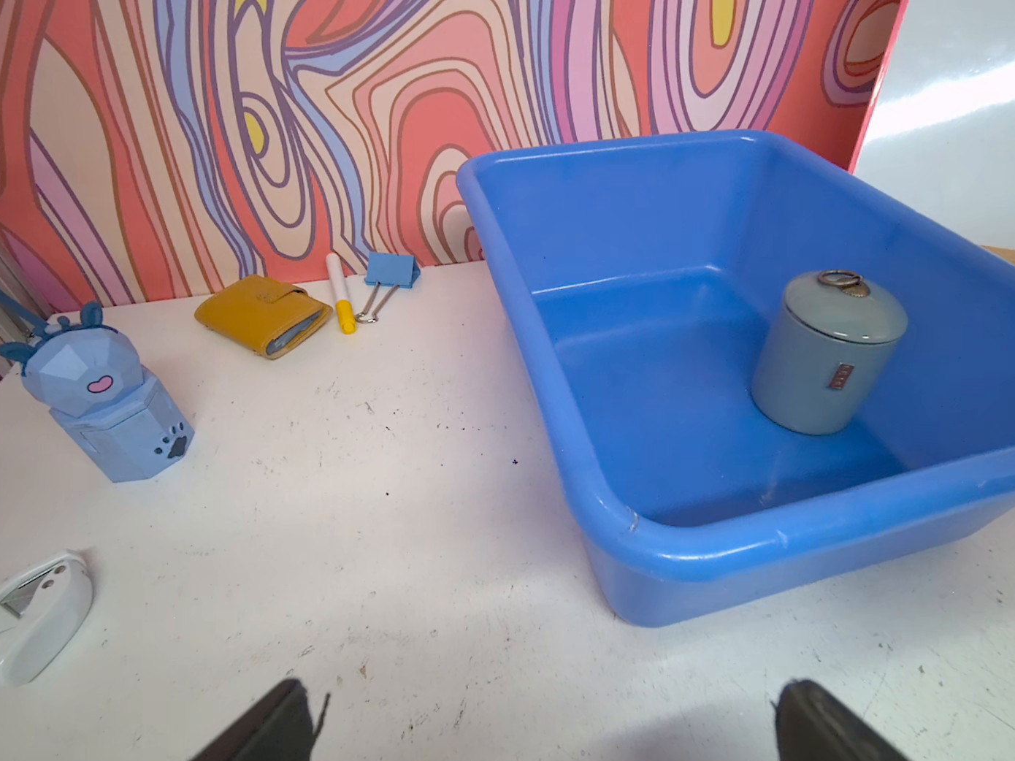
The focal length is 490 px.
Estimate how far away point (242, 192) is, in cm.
49.4
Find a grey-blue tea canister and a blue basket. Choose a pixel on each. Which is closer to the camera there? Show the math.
Grey-blue tea canister: at (840, 323), depth: about 31.8 cm
Blue basket: at (650, 242), depth: about 49.9 cm
Depths: 31.8 < 49.9
Closer to the camera: grey-blue tea canister
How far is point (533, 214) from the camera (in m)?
0.454
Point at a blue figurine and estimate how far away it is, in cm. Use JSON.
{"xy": [109, 403], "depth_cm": 31.4}
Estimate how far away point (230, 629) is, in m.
0.278
